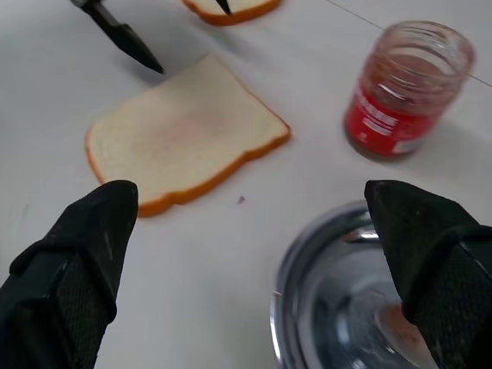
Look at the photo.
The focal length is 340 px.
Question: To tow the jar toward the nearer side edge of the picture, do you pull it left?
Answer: no

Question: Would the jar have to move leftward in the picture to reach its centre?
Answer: yes

